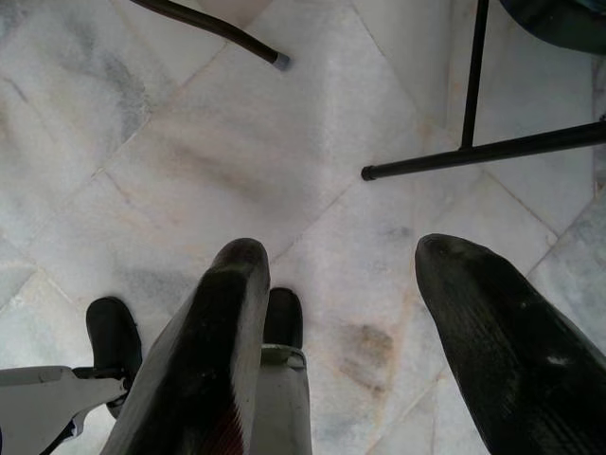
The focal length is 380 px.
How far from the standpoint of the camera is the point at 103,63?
660mm

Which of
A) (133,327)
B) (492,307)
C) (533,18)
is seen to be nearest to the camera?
(492,307)

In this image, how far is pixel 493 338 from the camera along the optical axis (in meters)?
0.065

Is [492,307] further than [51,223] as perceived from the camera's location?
No

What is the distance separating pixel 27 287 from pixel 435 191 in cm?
70.1

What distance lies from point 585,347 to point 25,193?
780 mm

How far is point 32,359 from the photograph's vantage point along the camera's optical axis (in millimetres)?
626

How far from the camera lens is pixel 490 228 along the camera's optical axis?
64.9 cm

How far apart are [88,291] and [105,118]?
0.969 feet

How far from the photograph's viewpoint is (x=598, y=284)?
0.653 meters

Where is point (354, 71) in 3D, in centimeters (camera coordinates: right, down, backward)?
(9.2, -26.7, -66.1)

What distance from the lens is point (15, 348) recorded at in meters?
0.626

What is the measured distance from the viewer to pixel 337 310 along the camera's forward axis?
63.8cm

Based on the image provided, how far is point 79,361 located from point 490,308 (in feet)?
2.362

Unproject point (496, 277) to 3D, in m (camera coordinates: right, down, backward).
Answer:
(0.036, 0.010, -0.071)

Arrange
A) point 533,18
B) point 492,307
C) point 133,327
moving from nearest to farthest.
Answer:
point 492,307
point 533,18
point 133,327

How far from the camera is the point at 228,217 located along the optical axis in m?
0.642

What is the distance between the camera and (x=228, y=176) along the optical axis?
647 millimetres

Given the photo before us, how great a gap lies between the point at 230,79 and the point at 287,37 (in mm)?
124

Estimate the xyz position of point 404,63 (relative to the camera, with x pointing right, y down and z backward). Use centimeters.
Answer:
(18.0, -28.2, -66.3)

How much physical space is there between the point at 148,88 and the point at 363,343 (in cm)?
56.8

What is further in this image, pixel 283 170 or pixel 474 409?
pixel 283 170
